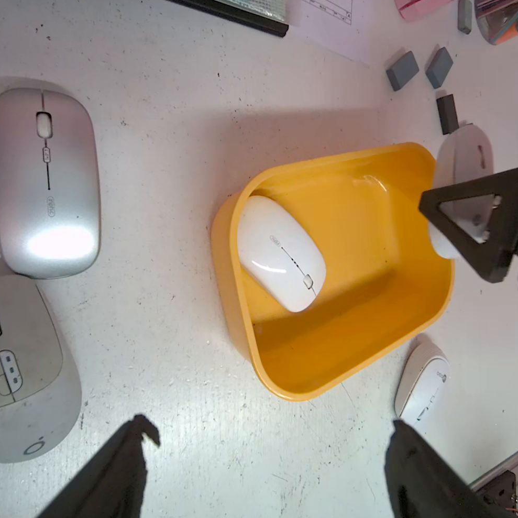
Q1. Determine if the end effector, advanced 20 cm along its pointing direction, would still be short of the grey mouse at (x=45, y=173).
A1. nope

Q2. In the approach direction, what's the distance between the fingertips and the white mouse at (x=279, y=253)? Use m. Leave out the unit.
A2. 0.192

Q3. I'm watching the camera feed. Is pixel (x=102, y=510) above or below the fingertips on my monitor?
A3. below

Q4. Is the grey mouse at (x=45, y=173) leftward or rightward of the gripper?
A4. left

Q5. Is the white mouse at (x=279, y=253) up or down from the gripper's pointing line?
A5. down

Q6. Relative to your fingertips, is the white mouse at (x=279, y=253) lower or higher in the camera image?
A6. higher

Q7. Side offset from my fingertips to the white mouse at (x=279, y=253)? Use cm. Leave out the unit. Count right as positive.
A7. 1.2

